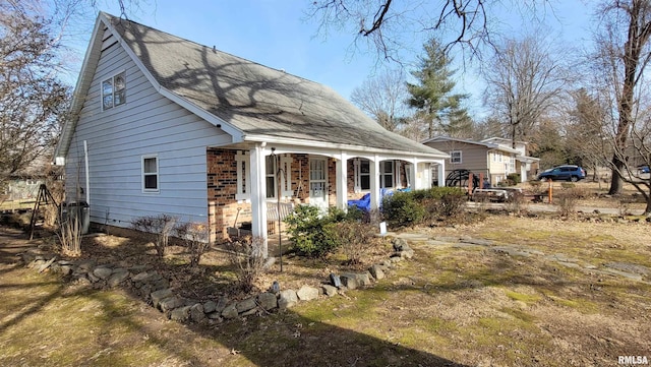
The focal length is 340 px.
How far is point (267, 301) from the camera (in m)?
4.49
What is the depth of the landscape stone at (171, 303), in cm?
459.0
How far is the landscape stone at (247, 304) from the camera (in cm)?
441.8
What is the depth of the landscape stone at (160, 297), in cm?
483.2
